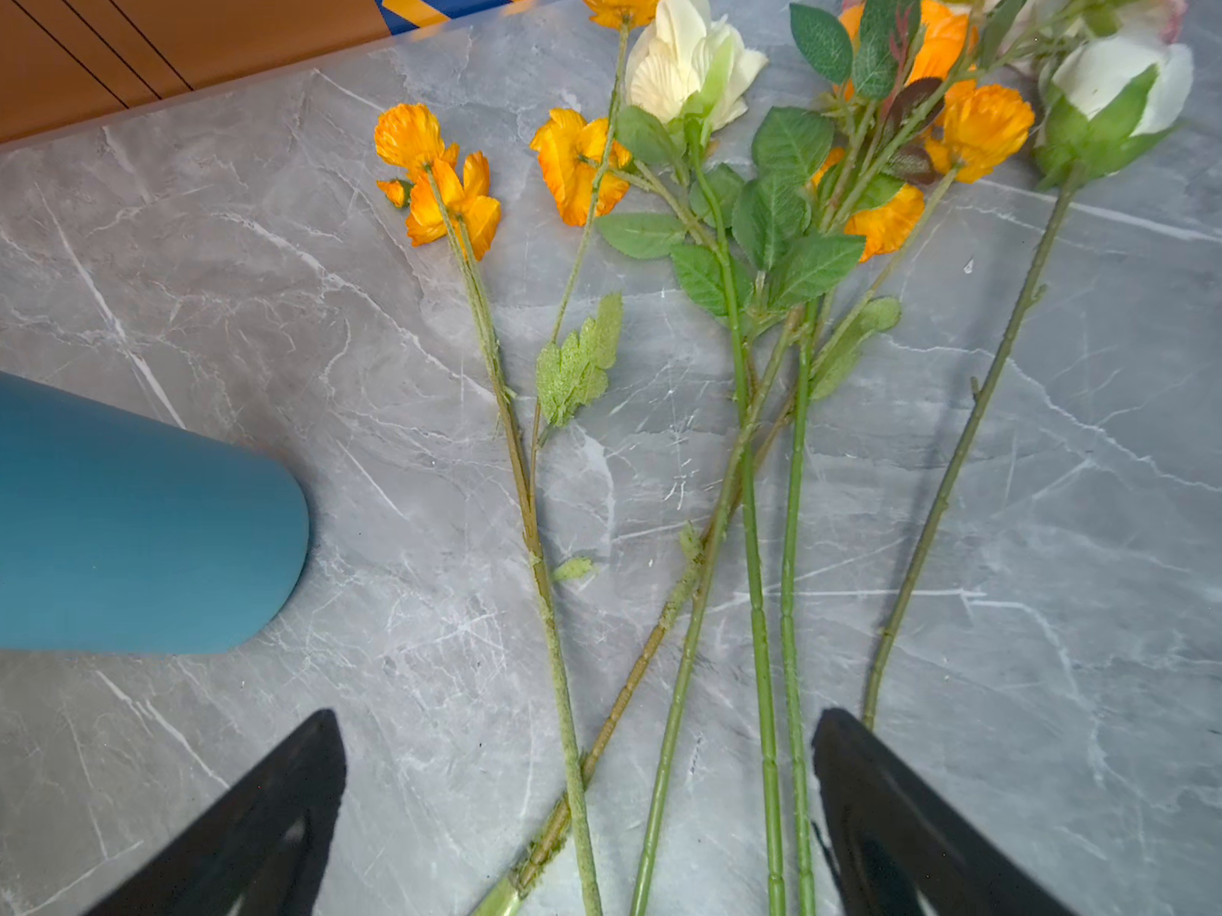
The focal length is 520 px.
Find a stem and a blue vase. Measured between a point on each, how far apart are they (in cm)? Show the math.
Stem: pixel (1074, 177), depth ≈ 23.2 cm
Blue vase: pixel (59, 523), depth ≈ 17.3 cm
Difference in the image plane ≈ 42.0 cm
Depth difference = 23.2 - 17.3 = 5.9 cm
Distance = √(difference in the image plane² + depth difference²) = √(42.0² + 5.9²) = 42.4 cm
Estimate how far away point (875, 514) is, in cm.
23.1
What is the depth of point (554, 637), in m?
0.238
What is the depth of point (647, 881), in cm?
20.3
